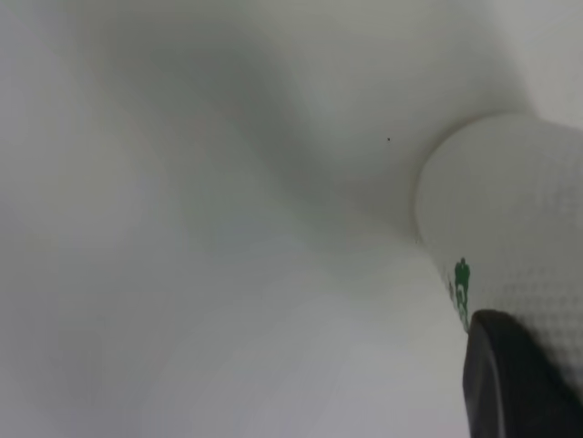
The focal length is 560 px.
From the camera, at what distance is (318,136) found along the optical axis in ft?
0.703

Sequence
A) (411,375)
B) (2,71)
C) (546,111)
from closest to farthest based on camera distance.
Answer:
(2,71)
(546,111)
(411,375)

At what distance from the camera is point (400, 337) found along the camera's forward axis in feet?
0.793

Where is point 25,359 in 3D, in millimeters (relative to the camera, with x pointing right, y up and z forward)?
(-108, -53, 223)

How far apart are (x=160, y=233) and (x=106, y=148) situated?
37 millimetres

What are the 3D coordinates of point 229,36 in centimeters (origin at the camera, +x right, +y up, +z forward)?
(-2.5, 6.8, 20.1)

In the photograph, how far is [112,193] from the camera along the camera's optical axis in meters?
0.210

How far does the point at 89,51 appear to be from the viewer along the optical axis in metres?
0.196

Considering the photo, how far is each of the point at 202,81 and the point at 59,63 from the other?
0.161 ft

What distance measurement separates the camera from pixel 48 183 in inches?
8.13

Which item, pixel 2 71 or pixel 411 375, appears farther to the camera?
pixel 411 375

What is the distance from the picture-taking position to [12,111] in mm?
198

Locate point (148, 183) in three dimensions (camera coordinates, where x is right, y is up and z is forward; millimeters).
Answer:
(-56, 16, 211)

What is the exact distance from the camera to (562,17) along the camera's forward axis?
0.694ft

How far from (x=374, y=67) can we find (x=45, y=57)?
11.7cm

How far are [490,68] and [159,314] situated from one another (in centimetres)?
16.0

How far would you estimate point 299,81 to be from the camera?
208 mm

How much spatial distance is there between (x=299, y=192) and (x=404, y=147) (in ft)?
0.146

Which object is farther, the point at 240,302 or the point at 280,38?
the point at 240,302

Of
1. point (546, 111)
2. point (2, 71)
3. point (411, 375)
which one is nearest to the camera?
point (2, 71)

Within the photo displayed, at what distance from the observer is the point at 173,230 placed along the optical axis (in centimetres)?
21.7

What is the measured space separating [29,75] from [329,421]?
0.183 meters

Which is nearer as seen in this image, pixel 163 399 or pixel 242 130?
pixel 242 130
